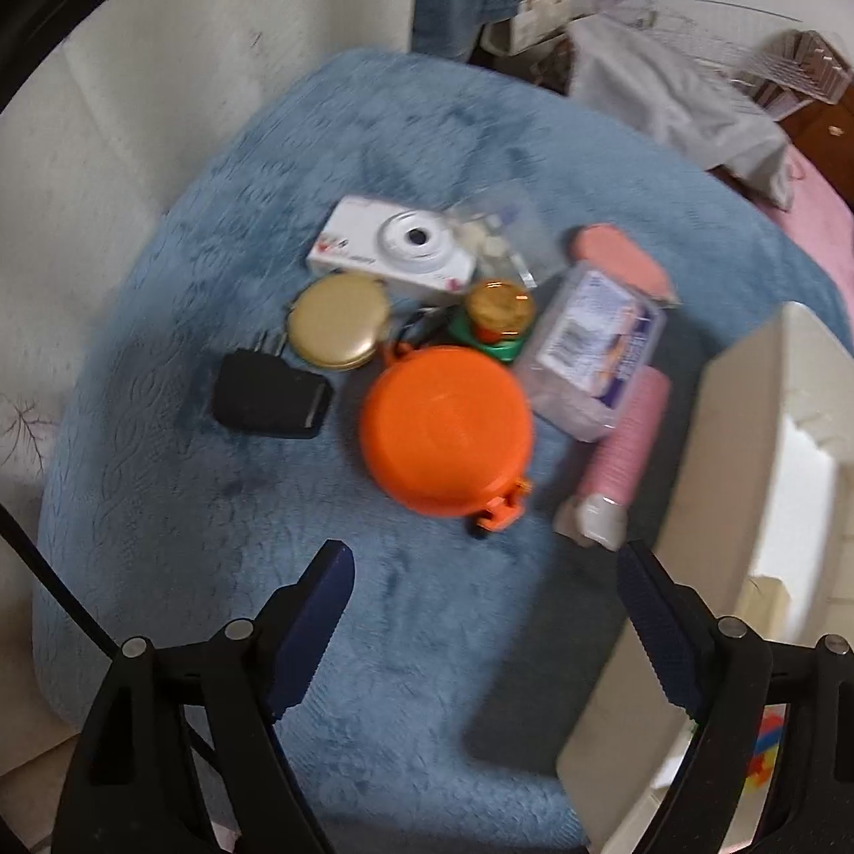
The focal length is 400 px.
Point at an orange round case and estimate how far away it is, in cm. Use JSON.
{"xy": [445, 422], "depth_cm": 16.7}
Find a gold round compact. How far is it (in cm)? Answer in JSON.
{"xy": [339, 318], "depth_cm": 19.1}
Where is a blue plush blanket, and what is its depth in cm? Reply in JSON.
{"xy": [455, 677], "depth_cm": 18.3}
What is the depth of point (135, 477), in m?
0.164
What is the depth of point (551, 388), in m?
0.197
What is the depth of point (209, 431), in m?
0.180
